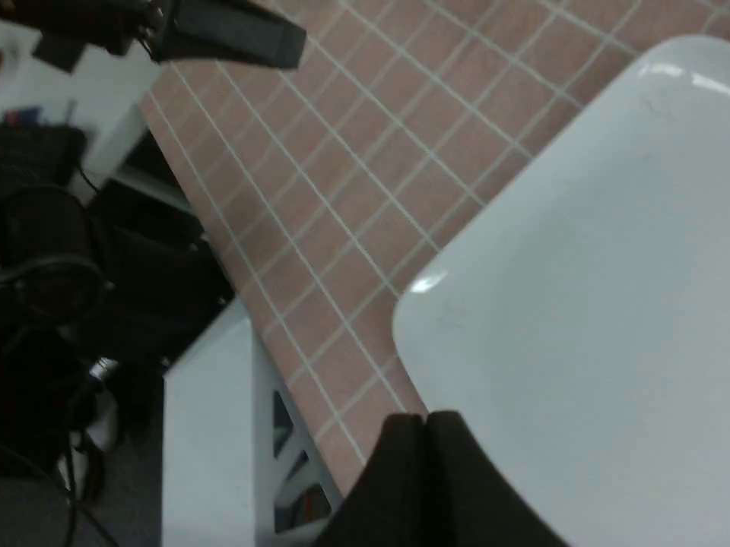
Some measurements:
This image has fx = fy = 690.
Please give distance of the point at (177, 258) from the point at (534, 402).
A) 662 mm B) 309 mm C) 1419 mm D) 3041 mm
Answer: B
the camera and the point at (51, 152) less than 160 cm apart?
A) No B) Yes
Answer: B
